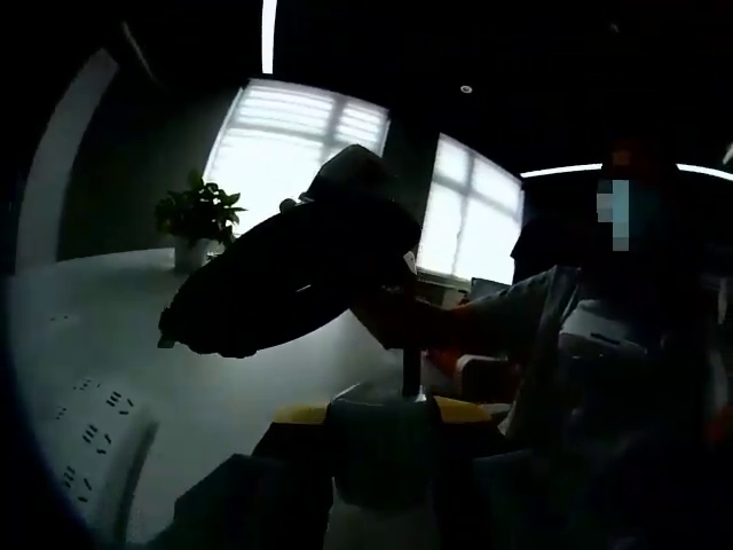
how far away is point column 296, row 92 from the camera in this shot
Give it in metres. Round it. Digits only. 1.8
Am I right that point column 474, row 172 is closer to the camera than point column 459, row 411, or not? No.
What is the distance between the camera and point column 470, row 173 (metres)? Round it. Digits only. 2.6
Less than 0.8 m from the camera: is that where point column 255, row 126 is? No.
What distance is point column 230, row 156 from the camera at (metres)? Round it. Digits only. 1.8
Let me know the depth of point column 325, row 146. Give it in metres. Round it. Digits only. 2.1
